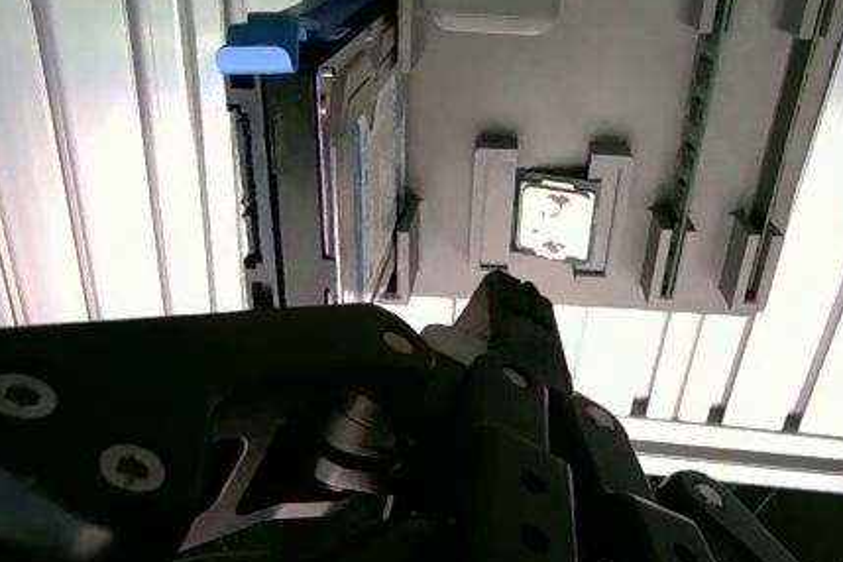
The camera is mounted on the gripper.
Q1. If I stand where the camera is, which way do I move my hand to go from the disk to the small processor chip at (553, 217), right or left?
A1. right

Q2. If I exchange the positions of the disk and the small processor chip at (553, 217), which way does the small processor chip at (553, 217) travel in this photo, left or right?
A2. left

Q3. A robot must reject the incorrect claim about distance to the camera. Which does it reject: the disk is nearer or the small processor chip at (553, 217) is nearer?
A3. the small processor chip is nearer

